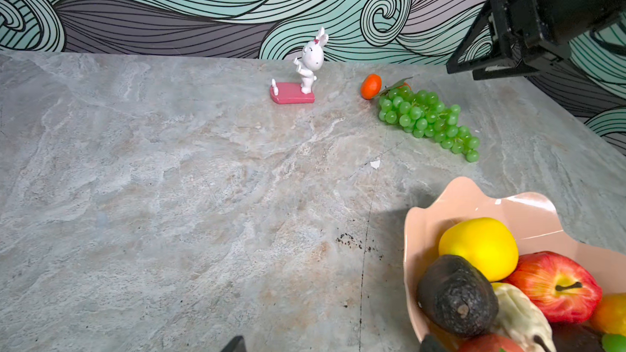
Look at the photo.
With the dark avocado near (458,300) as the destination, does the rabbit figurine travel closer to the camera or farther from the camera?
closer

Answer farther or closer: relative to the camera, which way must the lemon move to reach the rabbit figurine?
farther

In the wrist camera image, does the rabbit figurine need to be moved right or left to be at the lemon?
right

